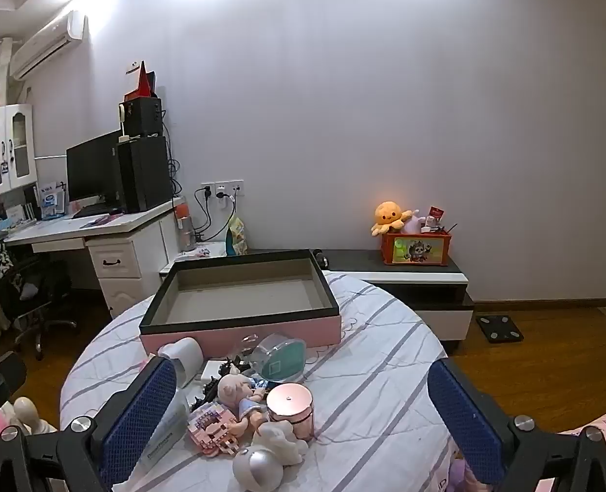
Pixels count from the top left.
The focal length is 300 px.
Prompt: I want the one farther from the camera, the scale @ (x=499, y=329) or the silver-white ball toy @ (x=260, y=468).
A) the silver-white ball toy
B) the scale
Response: B) the scale

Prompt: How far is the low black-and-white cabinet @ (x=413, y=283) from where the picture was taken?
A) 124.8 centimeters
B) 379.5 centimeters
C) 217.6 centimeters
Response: A) 124.8 centimeters

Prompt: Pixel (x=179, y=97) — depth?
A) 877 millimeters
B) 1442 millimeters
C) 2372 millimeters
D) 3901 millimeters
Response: B) 1442 millimeters

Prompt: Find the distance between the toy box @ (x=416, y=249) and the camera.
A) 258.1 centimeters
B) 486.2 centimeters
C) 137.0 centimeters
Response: C) 137.0 centimeters

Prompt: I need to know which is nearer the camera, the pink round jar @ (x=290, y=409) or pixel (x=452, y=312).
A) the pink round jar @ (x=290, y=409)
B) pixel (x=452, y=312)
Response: A) the pink round jar @ (x=290, y=409)

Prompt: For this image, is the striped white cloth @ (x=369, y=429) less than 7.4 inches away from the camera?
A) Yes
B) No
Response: B) No

